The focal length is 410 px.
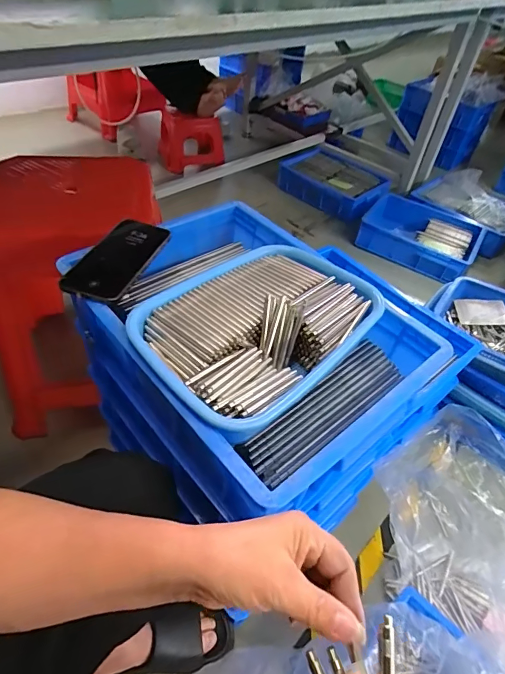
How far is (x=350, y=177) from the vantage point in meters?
1.90

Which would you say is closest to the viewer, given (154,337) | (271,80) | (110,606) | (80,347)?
(110,606)

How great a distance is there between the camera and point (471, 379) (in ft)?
2.93

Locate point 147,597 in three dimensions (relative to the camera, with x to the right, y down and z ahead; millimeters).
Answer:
(-74, 182, 289)

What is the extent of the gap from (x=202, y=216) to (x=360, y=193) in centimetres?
121.9

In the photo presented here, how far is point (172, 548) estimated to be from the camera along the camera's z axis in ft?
0.91

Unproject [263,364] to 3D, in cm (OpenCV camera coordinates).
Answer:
(1.3, 3.1, 46.1)

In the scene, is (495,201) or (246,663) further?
(495,201)

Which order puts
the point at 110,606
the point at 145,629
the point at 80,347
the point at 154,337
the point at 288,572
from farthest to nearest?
1. the point at 80,347
2. the point at 145,629
3. the point at 154,337
4. the point at 110,606
5. the point at 288,572

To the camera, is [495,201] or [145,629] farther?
[495,201]

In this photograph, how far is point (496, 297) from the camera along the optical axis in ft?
3.26

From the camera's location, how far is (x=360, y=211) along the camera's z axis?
166.3 cm

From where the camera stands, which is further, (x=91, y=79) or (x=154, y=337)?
(x=91, y=79)

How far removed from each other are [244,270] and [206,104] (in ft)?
4.79

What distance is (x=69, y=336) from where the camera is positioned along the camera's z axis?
1134 mm

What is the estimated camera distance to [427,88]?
6.618 feet

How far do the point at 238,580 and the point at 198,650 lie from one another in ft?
1.59

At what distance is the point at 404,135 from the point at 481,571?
7.192ft

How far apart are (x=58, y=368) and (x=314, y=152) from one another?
147.6 cm

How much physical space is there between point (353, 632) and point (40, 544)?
0.21 metres

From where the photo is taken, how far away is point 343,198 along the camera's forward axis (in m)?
1.64

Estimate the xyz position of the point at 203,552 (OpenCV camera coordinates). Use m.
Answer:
(-0.032, 0.142, 0.271)

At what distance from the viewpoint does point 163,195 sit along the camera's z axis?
1454mm
